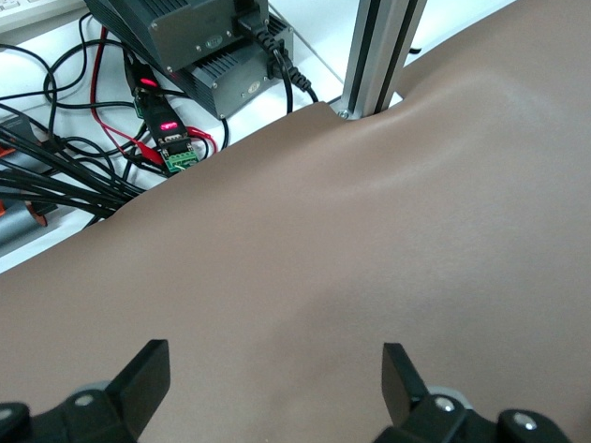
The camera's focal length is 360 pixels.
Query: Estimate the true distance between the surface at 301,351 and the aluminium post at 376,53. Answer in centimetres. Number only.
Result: 26.3
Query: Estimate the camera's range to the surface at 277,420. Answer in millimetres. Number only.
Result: 280
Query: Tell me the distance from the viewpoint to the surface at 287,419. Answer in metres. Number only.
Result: 0.281
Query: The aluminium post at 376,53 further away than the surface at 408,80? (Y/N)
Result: N.
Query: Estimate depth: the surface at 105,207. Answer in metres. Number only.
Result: 0.354
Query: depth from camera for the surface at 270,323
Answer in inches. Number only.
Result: 12.2
